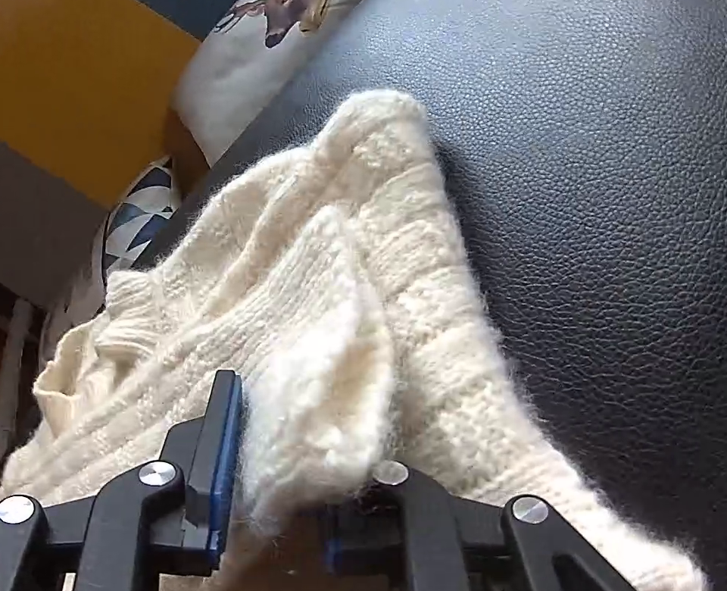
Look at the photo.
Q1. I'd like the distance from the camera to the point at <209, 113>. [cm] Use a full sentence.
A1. The camera sees the point at <209, 113> at a depth of 55.8 cm.

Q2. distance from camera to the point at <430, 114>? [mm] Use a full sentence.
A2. The camera sees the point at <430, 114> at a depth of 168 mm.

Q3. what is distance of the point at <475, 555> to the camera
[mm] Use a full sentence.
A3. The point at <475, 555> has a depth from the camera of 71 mm.

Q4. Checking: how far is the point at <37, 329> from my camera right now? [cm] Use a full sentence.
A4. The estimated depth of the point at <37, 329> from the camera is 89.9 cm.

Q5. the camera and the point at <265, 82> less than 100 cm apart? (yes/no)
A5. Yes.

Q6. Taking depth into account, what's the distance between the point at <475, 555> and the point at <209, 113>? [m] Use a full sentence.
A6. The distance of the point at <475, 555> from the point at <209, 113> is about 0.607 m.

